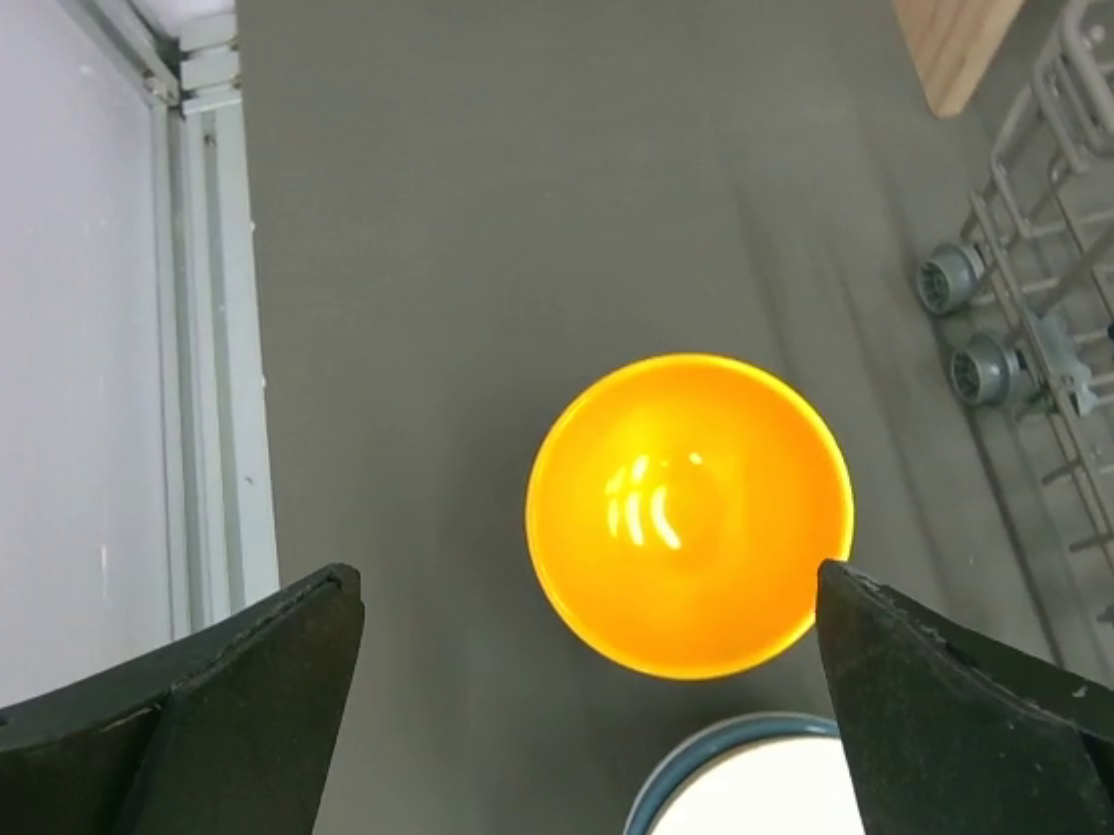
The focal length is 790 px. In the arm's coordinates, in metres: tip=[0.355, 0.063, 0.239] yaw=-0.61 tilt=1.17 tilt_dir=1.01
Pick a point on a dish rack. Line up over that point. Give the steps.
Dish rack: pixel (1070, 221)
Spot straight below the gripper: (630, 645)
Offset right in the picture: about 0.210 m
Offset up in the picture: about 0.205 m
Picture right, in the arm's axes = (cos(yaw), sin(yaw)) = (cos(-0.61), sin(-0.61)) = (0.820, -0.573)
Picture up, in the arm's axes = (-sin(yaw), cos(yaw)) = (0.573, 0.820)
Move = offset right * picture right + offset up * picture up = 0.210 * (0.820, -0.573) + 0.205 * (0.573, 0.820) = (0.290, 0.048) m
Goal = tip + move = (0.355, 0.063) + (0.290, 0.048) = (0.645, 0.111) m
Distance to move = sqrt(0.290^2 + 0.048^2) = 0.294 m
Lined up before the move (within 0.02 m)? 0.294 >= 0.02, so no
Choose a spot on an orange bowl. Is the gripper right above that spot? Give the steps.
Orange bowl: pixel (692, 499)
Spot straight below the gripper: (630, 645)
Offset right in the picture: about 0.023 m
Offset up in the picture: about 0.055 m
Picture right, in the arm's axes = (cos(yaw), sin(yaw)) = (cos(-0.61), sin(-0.61)) = (0.820, -0.573)
Picture up, in the arm's axes = (-sin(yaw), cos(yaw)) = (0.573, 0.820)
Move = offset right * picture right + offset up * picture up = 0.023 * (0.820, -0.573) + 0.055 * (0.573, 0.820) = (0.050, 0.032) m
Goal = tip + move = (0.355, 0.063) + (0.050, 0.032) = (0.405, 0.095) m
Distance to move = sqrt(0.050^2 + 0.032^2) = 0.059 m
Lined up (within 0.02 m)? 0.059 >= 0.02, so no
